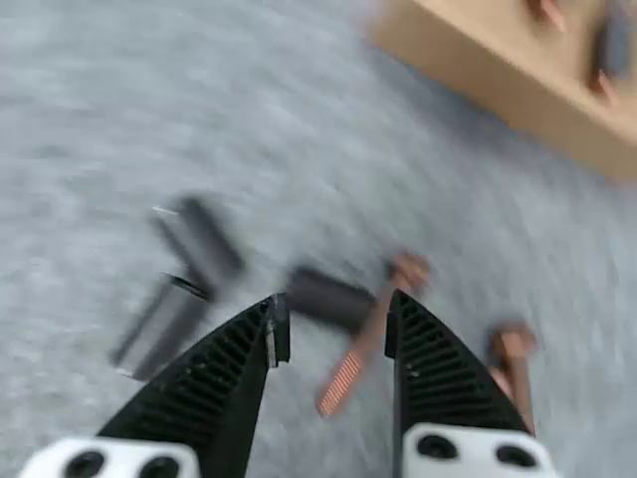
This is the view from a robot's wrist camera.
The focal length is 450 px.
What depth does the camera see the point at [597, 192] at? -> about 8.3in
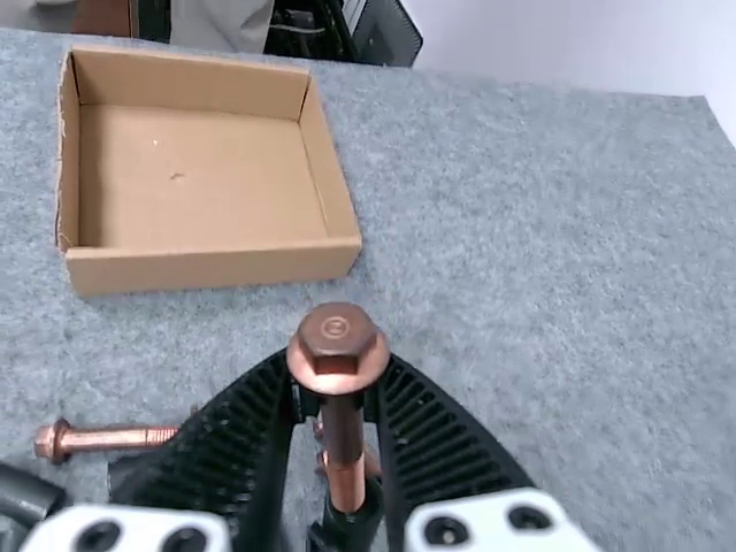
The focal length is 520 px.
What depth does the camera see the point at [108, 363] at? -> about 11.0in
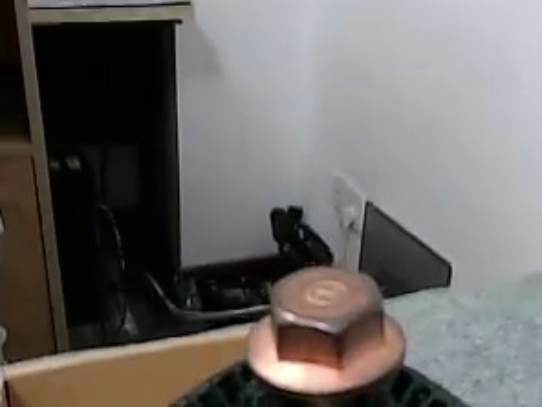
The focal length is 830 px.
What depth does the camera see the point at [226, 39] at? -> about 65.9in
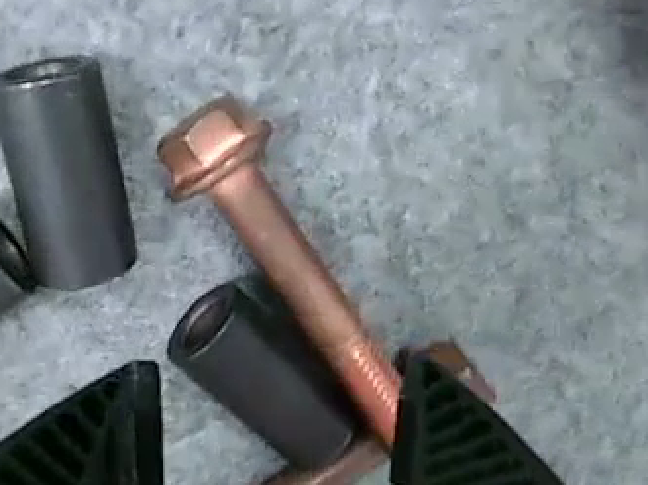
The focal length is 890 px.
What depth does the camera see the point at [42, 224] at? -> about 5.6in
